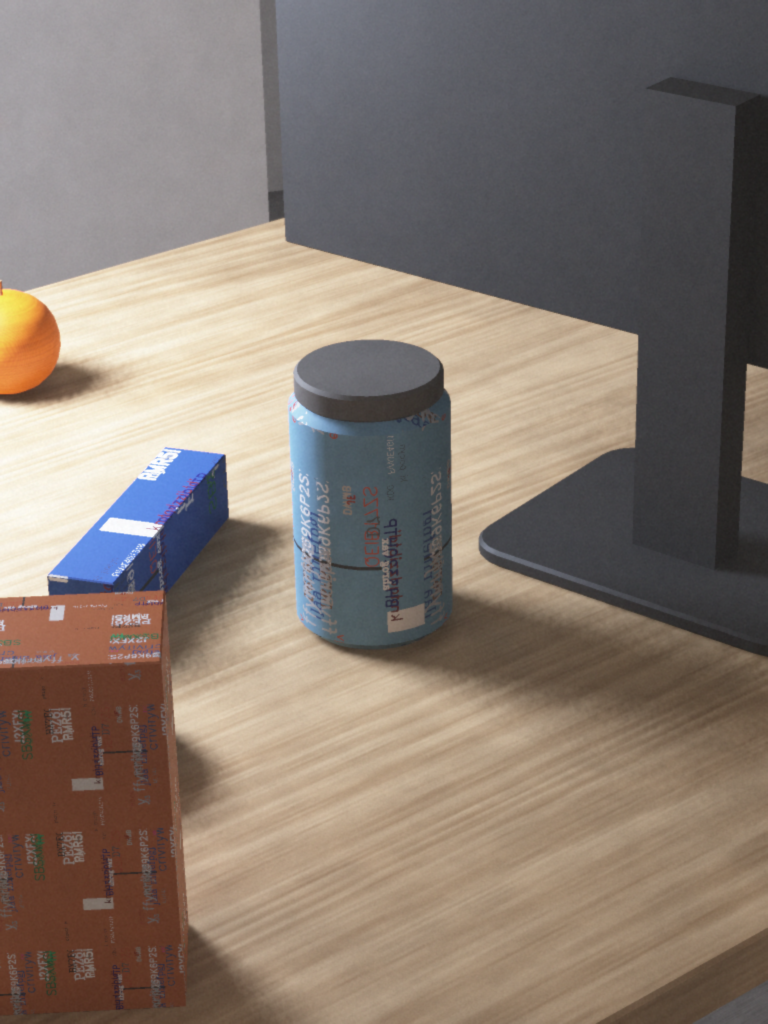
Q1. How far is the jar at column 371, row 493 from the box at column 150, row 528?
A1. 0.15 meters

Q2. Report the depth value at the box at column 150, row 528.
A2. 1.36 meters

Q3. Nearer to camera: point column 641, row 1, or point column 169, row 764?
A3. Point column 169, row 764

Q4. So which is further, point column 86, row 423 or point column 565, row 225?
A4. Point column 86, row 423

Q5. I'm trying to tell which is farther from the camera, point column 499, row 791 or point column 104, row 936.
A5. Point column 499, row 791

Q6. If I drew a straight line from point column 169, row 764 to point column 155, row 116, how long would it be?
A6. 2.35 meters

Q7. Say the depth of point column 155, row 116.
A7. 3.26 meters

